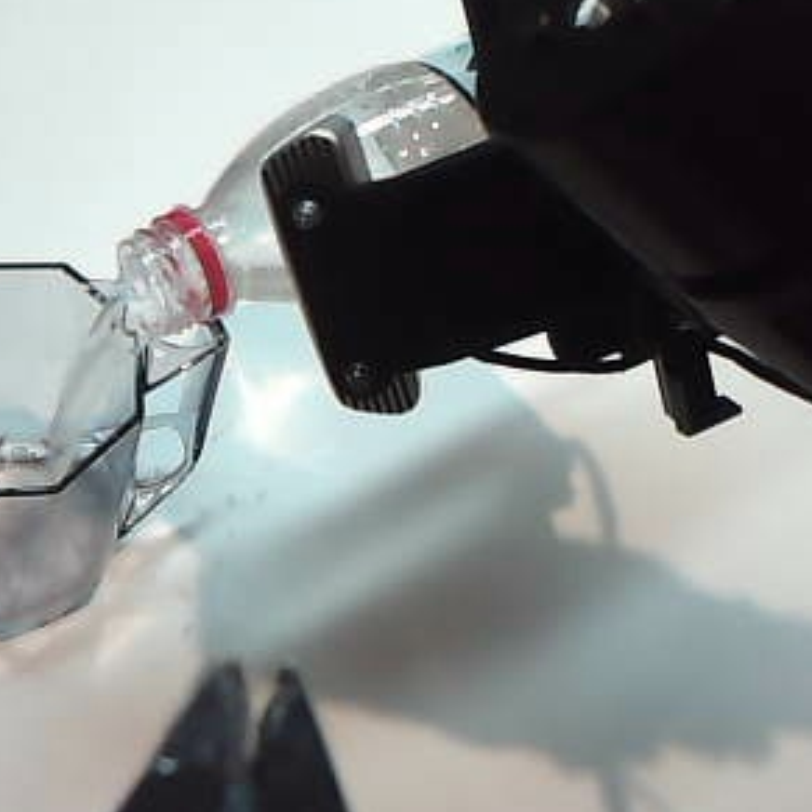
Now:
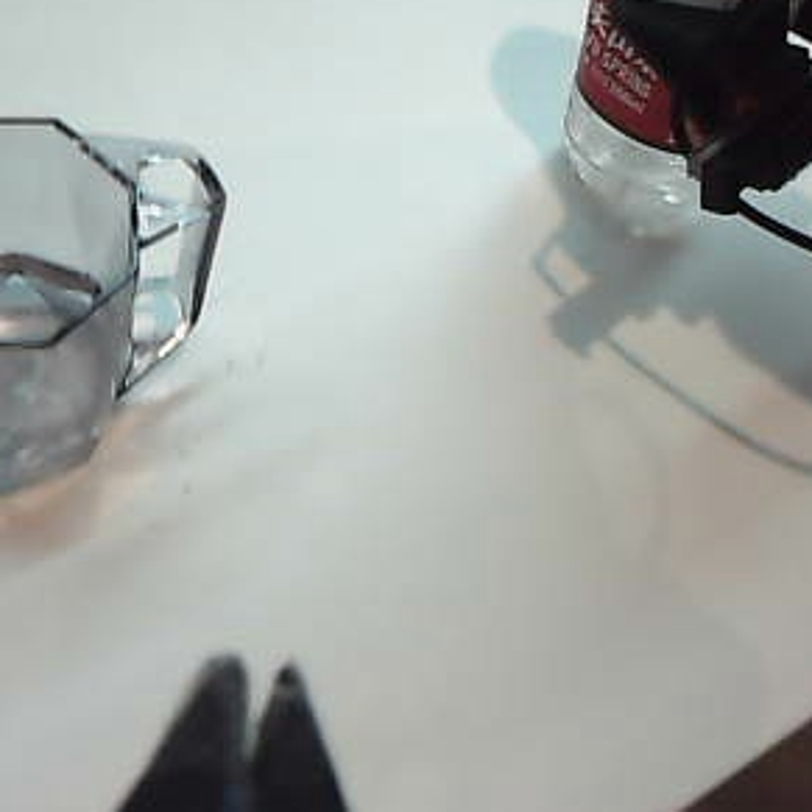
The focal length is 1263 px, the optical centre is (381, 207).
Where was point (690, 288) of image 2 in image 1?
hidden
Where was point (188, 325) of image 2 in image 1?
[190, 461]
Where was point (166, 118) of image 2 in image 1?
hidden
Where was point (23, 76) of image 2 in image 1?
[31, 213]
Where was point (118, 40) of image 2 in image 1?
[124, 176]
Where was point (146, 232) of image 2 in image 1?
[153, 375]
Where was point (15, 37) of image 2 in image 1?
[24, 174]
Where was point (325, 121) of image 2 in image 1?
hidden
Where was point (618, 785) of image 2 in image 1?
out of view
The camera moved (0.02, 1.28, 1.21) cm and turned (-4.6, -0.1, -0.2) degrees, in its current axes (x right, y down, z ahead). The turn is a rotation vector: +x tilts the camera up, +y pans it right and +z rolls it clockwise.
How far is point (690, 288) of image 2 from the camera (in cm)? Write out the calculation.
In image 1: hidden, so can't triangulate
Estimated depth ≈ 50.1 cm
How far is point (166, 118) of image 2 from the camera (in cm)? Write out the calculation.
In image 1: hidden, so can't triangulate
Estimated depth ≈ 50.8 cm
